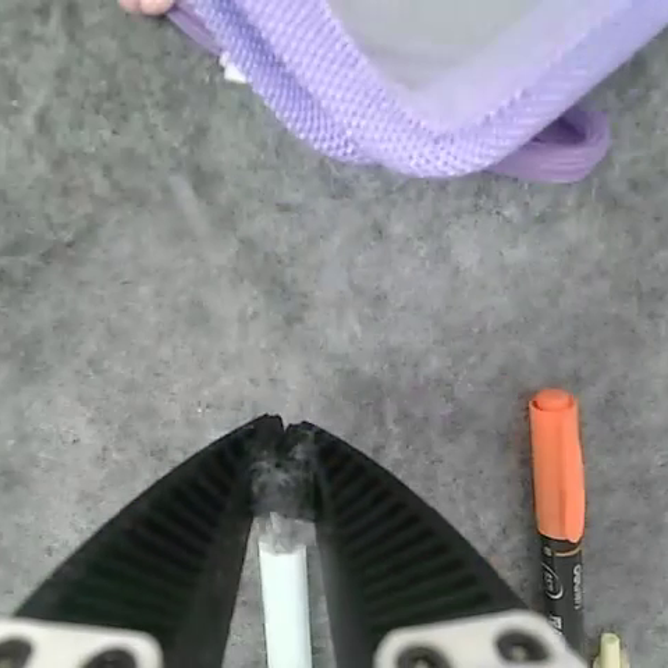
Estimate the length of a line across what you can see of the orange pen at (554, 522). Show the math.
Actual size: about 1.2 cm
Edge pixels: (537, 524), (583, 521)
Size in the image = sqrt((583 - 537)^2 + (524 - 521)^2) = 46 px
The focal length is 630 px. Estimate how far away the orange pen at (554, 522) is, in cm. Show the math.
Depth = focal length * actual size / size in the image = 630 * 1.2 / 46 = 16.4 cm
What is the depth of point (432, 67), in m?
0.15
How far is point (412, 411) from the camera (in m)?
0.17
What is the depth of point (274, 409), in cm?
16.3
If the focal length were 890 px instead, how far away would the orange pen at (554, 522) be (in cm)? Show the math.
Depth = focal length * actual size / size in the image = 890 * 1.2 / 46 = 23.2 cm
